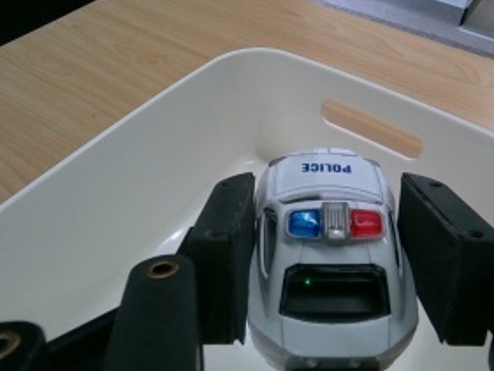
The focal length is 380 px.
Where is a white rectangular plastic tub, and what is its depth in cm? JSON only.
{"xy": [36, 266], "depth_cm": 18.9}
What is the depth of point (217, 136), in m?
0.265
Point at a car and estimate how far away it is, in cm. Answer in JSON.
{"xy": [333, 301], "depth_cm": 7.5}
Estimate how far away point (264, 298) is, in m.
0.077
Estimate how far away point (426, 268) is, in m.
0.081
